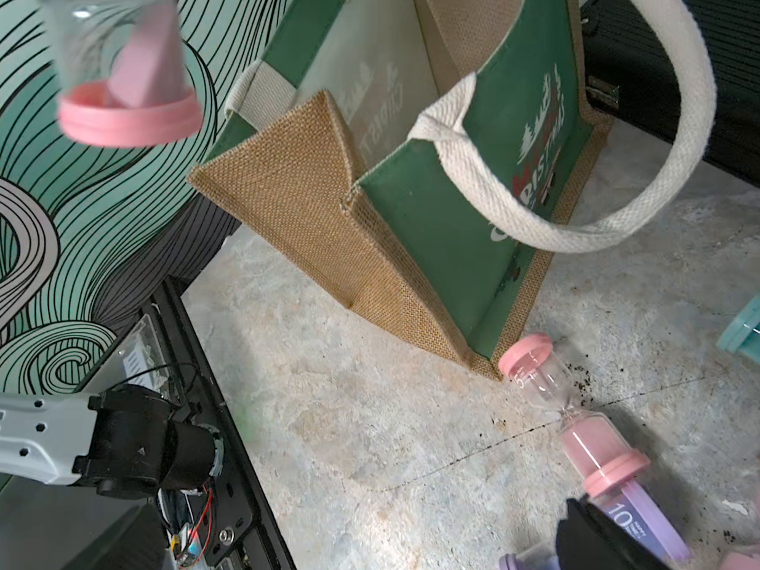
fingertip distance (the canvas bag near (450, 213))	17 centimetres
